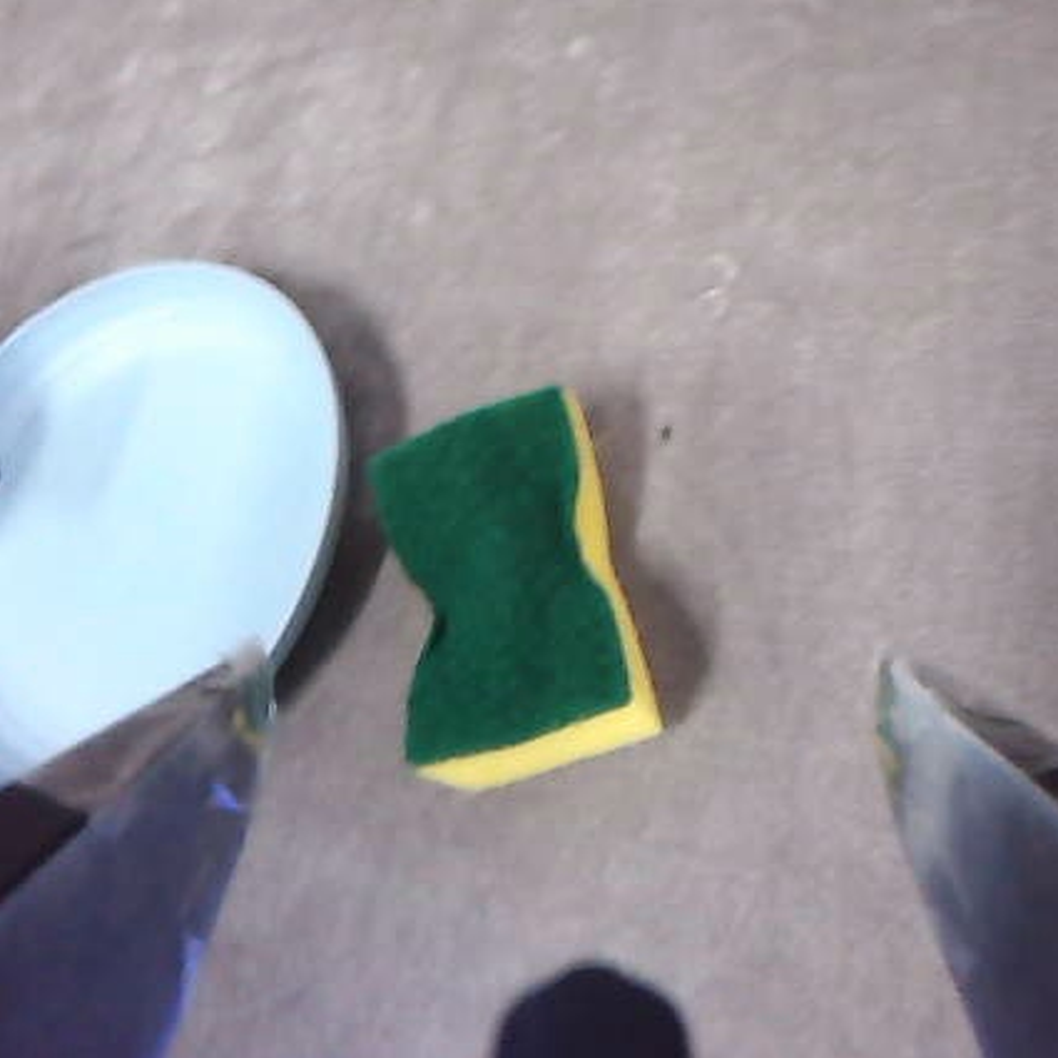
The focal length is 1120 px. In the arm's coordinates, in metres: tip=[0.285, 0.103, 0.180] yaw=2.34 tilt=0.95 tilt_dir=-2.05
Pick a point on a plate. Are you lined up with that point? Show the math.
Plate: at (160, 421)
Going straight down, the gripper lands at: (852, 889)
Error right in the image: about -0.247 m
Error up in the image: about 0.182 m
Image right, in the arm's axes = (cos(yaw), sin(yaw)) = (cos(2.34), sin(2.34)) = (-0.696, 0.718)
Image up, in the arm's axes = (-sin(yaw), cos(yaw)) = (-0.718, -0.696)
Move = error right * image right + error up * image up = -0.247 * (-0.696, 0.718) + 0.182 * (-0.718, -0.696) = (0.041, -0.304) m
Goal = tip + move = (0.285, 0.103) + (0.041, -0.304) = (0.326, -0.201) m
Length of the move = sqrt(0.041^2 + (-0.304)^2) = 0.307 m
Lined up (within 0.02 m)? 0.307 >= 0.02, so no
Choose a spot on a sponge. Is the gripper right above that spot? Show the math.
Sponge: at (531, 683)
Going straight down, the gripper lands at: (852, 889)
Error right in the image: about -0.069 m
Error up in the image: about 0.048 m
Image right, in the arm's axes = (cos(yaw), sin(yaw)) = (cos(2.34), sin(2.34)) = (-0.696, 0.718)
Image up, in the arm's axes = (-sin(yaw), cos(yaw)) = (-0.718, -0.696)
Move = error right * image right + error up * image up = -0.069 * (-0.696, 0.718) + 0.048 * (-0.718, -0.696) = (0.014, -0.083) m
Goal = tip + move = (0.285, 0.103) + (0.014, -0.083) = (0.299, 0.020) m
Length of the move = sqrt(0.014^2 + (-0.083)^2) = 0.084 m
Lined up (within 0.02 m)? 0.084 >= 0.02, so no
